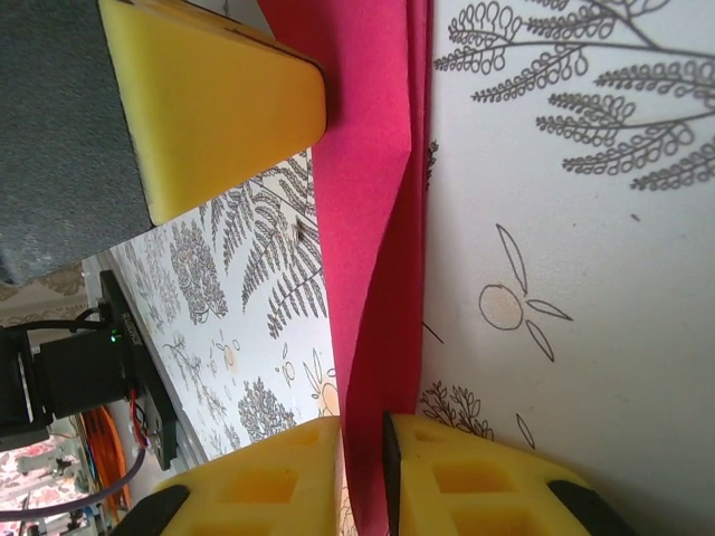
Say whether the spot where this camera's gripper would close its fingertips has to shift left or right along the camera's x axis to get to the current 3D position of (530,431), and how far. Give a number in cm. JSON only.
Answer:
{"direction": "right", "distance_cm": 2.7}

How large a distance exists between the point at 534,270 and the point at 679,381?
0.023m

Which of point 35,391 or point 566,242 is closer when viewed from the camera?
point 566,242

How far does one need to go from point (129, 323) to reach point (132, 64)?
1.158ft

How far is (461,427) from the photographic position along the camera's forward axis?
0.086 m

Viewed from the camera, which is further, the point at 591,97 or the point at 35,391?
the point at 35,391

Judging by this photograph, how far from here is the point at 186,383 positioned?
26.1 centimetres

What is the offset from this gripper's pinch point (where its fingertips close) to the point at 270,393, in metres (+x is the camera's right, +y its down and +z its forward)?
(-0.034, 0.010, 0.066)

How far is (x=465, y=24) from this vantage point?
0.225 feet

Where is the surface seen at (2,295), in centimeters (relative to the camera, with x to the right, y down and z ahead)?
(-47.9, 3.7, 57.7)

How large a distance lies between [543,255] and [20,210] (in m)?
0.089

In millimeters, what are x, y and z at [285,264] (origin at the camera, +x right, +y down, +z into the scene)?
(-23, -1, 131)

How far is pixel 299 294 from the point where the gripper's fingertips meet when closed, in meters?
0.048

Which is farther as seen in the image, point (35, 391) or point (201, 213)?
point (35, 391)

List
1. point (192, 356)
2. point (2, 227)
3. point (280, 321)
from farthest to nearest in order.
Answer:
1. point (192, 356)
2. point (280, 321)
3. point (2, 227)

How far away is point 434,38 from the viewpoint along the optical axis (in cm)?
7.4

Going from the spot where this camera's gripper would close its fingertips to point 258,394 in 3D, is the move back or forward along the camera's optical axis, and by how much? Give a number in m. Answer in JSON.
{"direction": "forward", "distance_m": 0.076}

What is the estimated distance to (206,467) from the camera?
6.8 centimetres

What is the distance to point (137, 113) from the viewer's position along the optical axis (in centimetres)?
6.8

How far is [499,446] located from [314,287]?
0.211ft

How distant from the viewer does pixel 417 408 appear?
0.312ft

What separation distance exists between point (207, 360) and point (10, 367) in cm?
20.0

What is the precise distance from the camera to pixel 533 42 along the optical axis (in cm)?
6.1

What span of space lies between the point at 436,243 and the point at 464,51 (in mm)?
33

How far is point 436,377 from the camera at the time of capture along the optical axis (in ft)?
0.291

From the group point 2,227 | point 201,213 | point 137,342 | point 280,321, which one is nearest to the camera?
point 2,227

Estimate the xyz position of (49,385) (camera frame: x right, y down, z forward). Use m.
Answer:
(-0.234, 0.089, 0.324)
